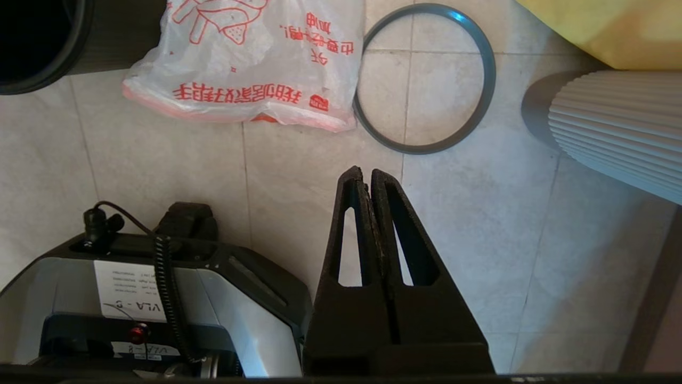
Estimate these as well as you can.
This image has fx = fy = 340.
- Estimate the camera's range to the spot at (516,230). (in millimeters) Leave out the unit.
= 717
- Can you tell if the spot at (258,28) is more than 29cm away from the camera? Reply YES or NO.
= YES
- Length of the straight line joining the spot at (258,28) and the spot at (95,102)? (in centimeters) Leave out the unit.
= 35.8
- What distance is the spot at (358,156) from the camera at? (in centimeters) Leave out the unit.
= 66.3
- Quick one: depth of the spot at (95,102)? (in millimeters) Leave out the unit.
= 629
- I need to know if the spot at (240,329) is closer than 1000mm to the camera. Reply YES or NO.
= YES
